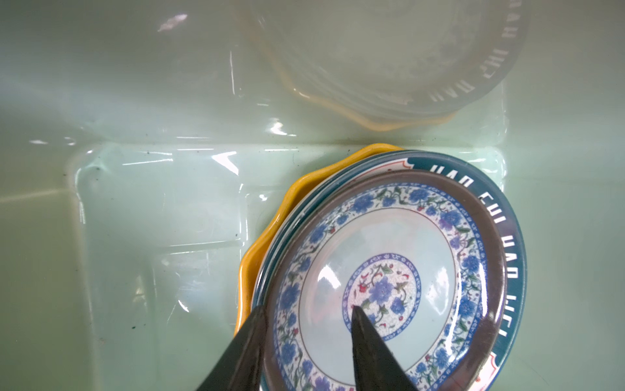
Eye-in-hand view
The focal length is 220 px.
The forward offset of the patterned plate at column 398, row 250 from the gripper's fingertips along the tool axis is 4.4 cm.
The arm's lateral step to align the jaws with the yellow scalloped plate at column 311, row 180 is 0.3 cm right.
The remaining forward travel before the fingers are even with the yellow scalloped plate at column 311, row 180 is 5.0 cm.
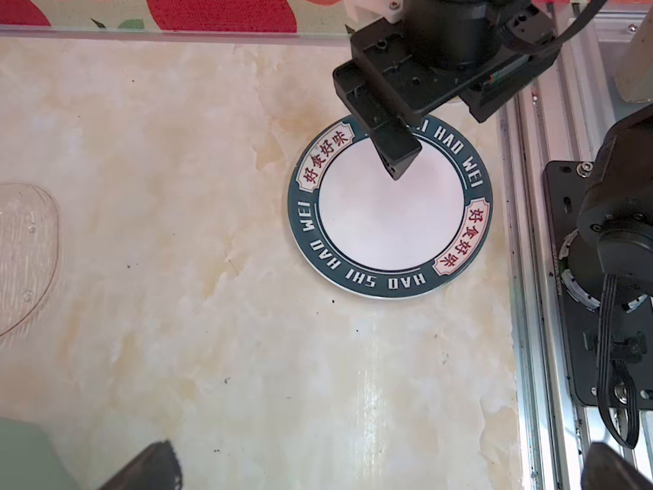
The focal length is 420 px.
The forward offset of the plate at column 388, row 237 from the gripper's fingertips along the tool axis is 26.0 cm.
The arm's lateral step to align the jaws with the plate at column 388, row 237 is 1.4 cm right.
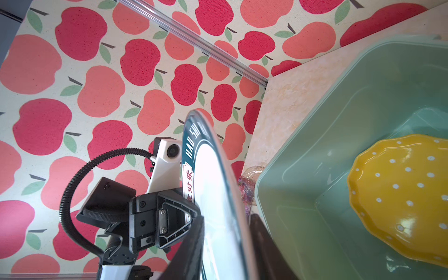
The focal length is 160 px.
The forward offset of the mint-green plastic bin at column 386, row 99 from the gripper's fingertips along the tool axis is 22.4 cm.
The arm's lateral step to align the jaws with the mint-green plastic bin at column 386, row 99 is 30.5 cm right.
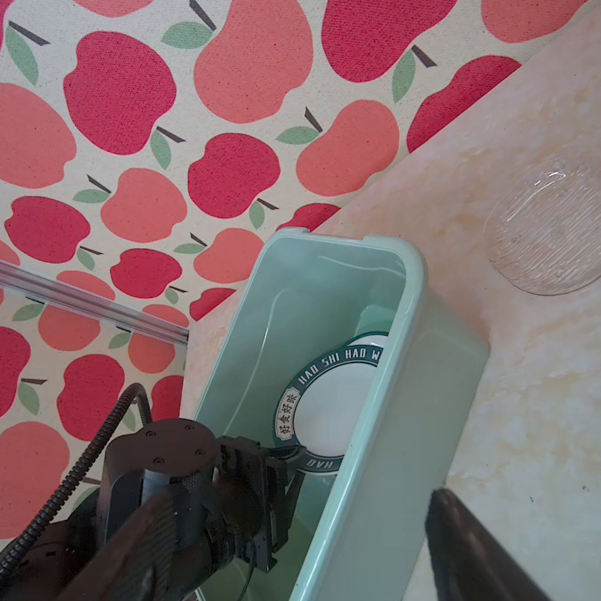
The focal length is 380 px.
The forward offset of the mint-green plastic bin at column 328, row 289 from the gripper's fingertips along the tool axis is 42.1 cm.
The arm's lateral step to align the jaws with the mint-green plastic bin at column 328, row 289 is 4.8 cm right.
